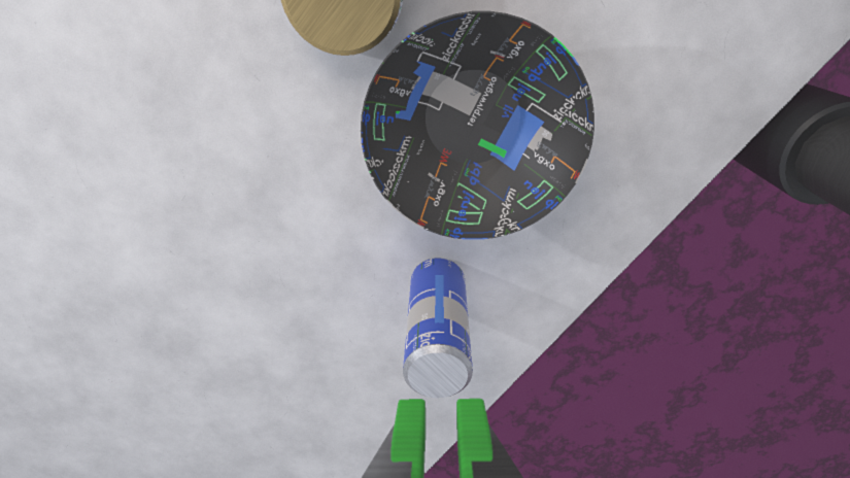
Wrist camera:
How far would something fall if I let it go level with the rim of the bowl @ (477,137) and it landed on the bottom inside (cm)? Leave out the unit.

5.3

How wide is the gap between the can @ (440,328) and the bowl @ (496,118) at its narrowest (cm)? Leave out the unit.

5.1

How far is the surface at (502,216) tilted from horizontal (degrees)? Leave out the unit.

53

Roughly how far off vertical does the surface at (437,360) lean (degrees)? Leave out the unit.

90

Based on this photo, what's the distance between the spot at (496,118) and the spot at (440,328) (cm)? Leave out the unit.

17.7

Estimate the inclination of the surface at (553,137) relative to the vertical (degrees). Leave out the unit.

43

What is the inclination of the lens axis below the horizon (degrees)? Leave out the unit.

62

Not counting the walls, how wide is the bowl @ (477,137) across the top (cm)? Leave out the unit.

17.0

